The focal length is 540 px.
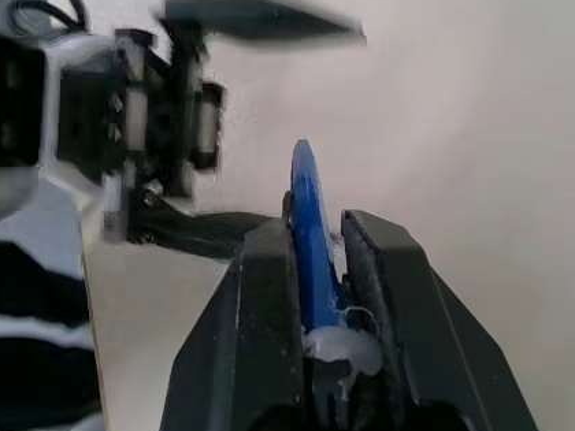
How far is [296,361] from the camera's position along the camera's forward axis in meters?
0.06

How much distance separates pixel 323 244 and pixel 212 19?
0.12 meters

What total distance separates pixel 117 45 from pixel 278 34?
5.6 centimetres

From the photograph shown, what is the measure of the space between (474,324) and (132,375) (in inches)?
9.06

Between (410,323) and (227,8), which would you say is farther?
(227,8)

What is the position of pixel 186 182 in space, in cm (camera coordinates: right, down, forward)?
(-3.8, -1.3, 20.3)

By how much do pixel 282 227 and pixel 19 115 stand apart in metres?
0.11

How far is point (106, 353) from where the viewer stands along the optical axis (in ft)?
0.92

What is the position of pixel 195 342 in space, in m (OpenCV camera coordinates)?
(-0.011, 0.015, 0.067)

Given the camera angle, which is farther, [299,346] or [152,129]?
[152,129]

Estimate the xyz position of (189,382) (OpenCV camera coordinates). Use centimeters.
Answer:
(-1.1, 1.9, 6.2)

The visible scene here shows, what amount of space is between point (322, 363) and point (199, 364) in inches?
0.57

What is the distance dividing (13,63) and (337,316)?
0.13 m

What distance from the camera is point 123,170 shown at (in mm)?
181

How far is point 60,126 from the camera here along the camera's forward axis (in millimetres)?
175

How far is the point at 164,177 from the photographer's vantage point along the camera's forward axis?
0.20 meters

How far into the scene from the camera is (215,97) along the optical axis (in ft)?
0.68

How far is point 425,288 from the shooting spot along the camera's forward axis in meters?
0.07

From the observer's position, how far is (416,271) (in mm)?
73

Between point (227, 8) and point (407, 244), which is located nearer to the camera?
point (407, 244)

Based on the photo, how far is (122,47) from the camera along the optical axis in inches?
7.19
